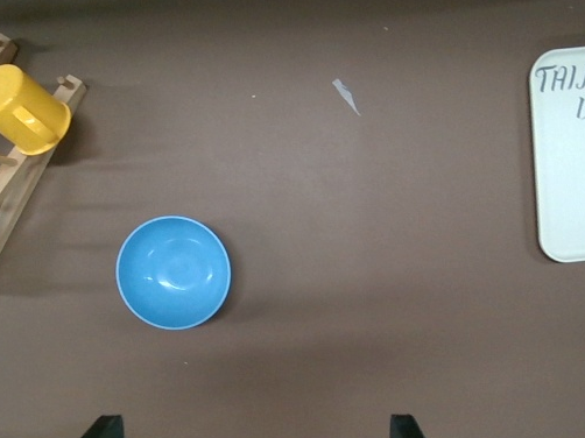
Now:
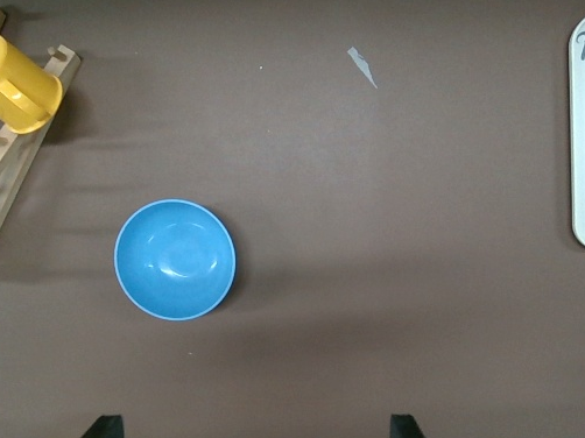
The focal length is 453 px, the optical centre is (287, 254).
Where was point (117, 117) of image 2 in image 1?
[119, 140]
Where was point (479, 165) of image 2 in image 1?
[453, 185]
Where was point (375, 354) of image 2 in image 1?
[361, 361]
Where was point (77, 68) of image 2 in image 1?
[83, 95]
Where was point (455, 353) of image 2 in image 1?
[435, 359]
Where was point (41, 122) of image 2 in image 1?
[50, 145]
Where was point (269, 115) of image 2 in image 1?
[261, 139]
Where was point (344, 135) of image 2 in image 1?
[330, 158]
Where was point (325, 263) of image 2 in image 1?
[314, 276]
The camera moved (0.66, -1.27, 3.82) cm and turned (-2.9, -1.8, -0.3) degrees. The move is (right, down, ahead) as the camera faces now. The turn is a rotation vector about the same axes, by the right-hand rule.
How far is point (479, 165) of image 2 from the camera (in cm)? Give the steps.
Same point in image 1: (453, 185)
Lens distortion: small
Without the rotation = (453, 185) rotated by (2.9, 1.8, 0.3) degrees = (471, 161)
Shift in x = 471 − 479 = -8 px, too small to triangulate
Depth by eye ≈ 52.2 cm
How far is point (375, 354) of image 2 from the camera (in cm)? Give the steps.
Same point in image 1: (361, 361)
Lens distortion: small
Without the rotation = (361, 361) rotated by (2.9, 1.8, 0.3) degrees = (374, 338)
Shift in y = 338 − 354 = -16 px
Pixels from centre = 338 − 254 = 84 px
Depth = (focal length × move down − pixels from centre × move ahead) / shift = (453 × (-1.27) − 84 × 3.82) / (-16) = (-575.31 − 320.88) / (-16) = -896.19 / (-16) = 56.0 cm
